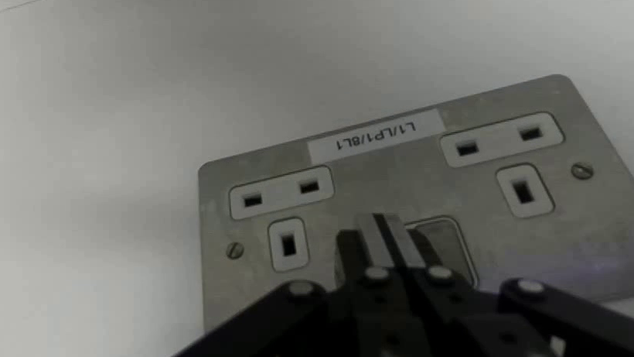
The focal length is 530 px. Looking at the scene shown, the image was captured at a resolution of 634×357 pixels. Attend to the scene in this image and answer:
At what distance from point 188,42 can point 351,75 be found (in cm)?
8.8

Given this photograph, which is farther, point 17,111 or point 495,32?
point 17,111

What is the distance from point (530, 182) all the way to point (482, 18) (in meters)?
0.085

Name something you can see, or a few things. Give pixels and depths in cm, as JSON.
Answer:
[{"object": "brushed-metal double wall-socket plate", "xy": [391, 180], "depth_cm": 19.3}, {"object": "grey rectangular rocker switch", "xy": [449, 242], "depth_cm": 17.6}]

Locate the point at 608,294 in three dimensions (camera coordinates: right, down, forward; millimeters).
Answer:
(83, 33, 159)

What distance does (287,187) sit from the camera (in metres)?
0.200

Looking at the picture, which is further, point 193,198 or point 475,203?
point 193,198

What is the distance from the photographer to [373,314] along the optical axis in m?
0.107

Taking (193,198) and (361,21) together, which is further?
(361,21)

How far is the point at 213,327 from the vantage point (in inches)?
6.83

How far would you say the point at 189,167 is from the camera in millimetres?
216

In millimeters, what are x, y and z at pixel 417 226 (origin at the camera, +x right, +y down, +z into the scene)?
(33, 16, 181)

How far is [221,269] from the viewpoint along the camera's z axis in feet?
0.607

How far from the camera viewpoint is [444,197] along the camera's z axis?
0.608 feet

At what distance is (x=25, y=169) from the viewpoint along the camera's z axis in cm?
23.3

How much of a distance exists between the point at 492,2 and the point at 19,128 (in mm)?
227

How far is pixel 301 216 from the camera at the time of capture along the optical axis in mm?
191

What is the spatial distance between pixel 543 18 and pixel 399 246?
135 millimetres
